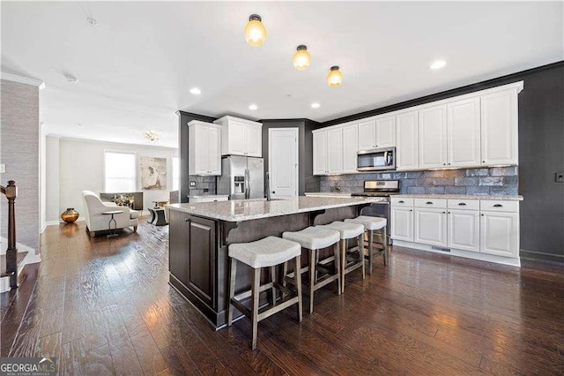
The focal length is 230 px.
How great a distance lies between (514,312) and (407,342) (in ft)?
3.78

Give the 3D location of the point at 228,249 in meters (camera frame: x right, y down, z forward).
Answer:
(-0.41, 0.48, 1.80)

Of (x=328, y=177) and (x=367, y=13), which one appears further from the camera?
(x=328, y=177)

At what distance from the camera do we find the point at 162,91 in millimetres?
3764

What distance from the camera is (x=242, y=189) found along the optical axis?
507cm

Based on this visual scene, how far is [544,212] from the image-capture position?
10.3 feet

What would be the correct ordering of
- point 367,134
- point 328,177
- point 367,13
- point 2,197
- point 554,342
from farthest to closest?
point 328,177
point 367,134
point 2,197
point 367,13
point 554,342

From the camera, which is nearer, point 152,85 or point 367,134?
point 152,85

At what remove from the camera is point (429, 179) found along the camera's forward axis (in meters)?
4.19

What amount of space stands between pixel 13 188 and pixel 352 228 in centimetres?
363

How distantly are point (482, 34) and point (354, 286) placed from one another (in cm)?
293

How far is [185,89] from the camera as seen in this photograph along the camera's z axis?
12.1ft

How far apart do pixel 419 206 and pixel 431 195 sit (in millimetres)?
232

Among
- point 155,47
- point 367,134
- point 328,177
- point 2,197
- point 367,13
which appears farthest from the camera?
point 328,177

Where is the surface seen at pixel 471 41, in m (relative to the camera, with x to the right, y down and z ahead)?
(2.03, -1.58, 2.49)

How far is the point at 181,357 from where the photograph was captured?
147 centimetres

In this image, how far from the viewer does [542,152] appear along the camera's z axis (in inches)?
124

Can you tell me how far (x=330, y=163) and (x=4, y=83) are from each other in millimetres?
5391

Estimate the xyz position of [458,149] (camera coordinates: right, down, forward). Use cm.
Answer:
(276, -60, 363)

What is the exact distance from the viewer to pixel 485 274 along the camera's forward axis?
9.20ft

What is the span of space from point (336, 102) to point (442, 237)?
9.51ft

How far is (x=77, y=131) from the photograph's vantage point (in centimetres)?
632
